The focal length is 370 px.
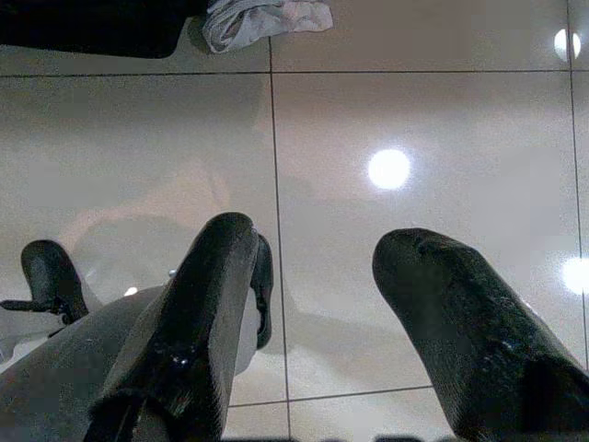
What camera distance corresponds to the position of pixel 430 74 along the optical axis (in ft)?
2.176

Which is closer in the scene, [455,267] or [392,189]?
[455,267]

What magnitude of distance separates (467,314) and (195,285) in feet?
0.156

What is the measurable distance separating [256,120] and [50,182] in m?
0.357

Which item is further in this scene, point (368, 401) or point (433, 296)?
point (368, 401)

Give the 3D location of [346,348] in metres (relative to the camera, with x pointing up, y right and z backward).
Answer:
(-0.223, 0.087, -0.655)

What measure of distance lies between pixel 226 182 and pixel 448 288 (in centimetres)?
58.8

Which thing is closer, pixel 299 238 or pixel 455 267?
pixel 455 267

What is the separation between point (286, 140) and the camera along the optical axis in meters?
0.641

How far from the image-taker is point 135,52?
1.963 ft

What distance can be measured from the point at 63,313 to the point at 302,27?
599mm

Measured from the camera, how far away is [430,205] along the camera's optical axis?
26.27 inches

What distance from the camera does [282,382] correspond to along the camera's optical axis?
64.9 cm

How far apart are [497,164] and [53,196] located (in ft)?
2.552

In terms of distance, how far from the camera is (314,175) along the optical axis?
64.6 centimetres

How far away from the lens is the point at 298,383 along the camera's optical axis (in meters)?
0.649

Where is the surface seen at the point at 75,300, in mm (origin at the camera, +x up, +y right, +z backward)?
(-127, -354, -593)

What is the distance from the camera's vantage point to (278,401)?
25.59 inches

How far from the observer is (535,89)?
0.692 meters

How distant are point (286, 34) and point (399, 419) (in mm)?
705

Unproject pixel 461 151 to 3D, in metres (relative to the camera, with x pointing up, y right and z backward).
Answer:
(0.127, 0.299, -0.674)

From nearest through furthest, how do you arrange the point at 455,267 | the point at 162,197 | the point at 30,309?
1. the point at 455,267
2. the point at 30,309
3. the point at 162,197

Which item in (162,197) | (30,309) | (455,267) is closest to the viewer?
(455,267)
